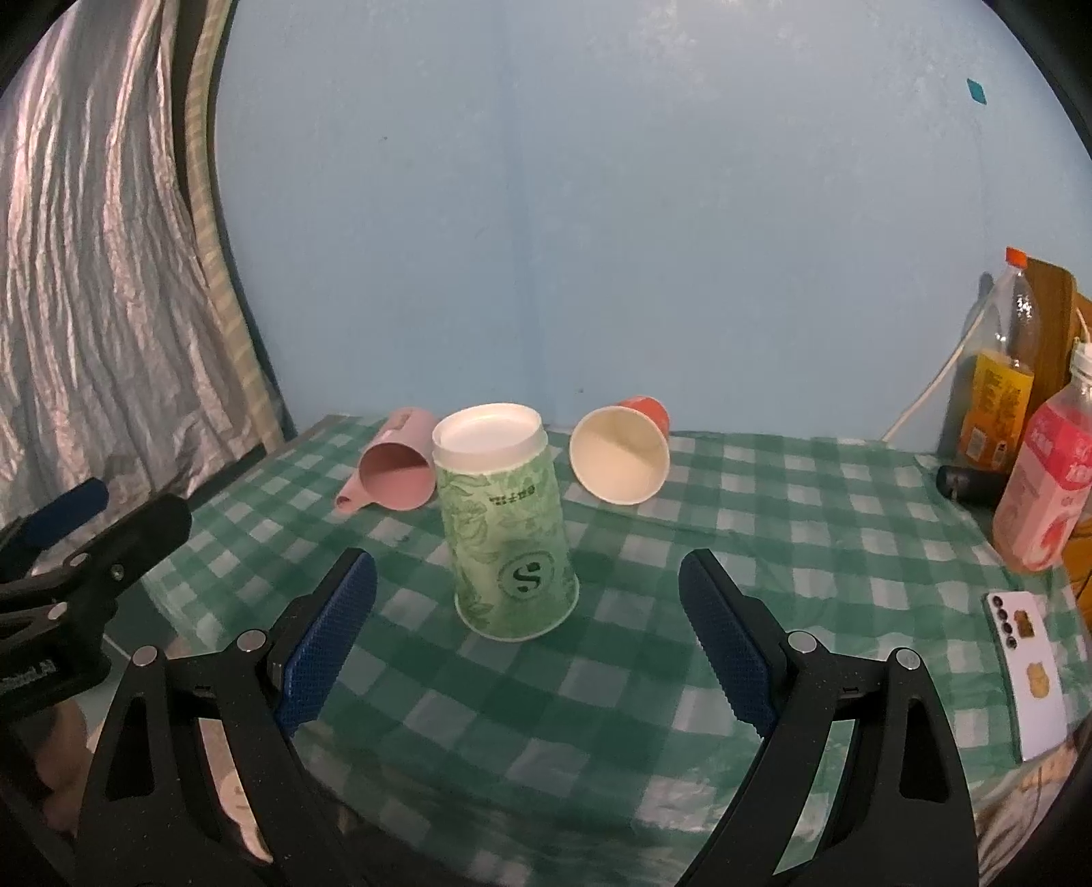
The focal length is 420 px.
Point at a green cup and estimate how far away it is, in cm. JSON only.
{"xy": [508, 533], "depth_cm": 21.4}
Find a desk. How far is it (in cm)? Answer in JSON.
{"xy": [784, 518], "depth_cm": 31.3}
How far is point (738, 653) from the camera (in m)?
0.07
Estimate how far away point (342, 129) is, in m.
0.40
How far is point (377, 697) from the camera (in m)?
0.21
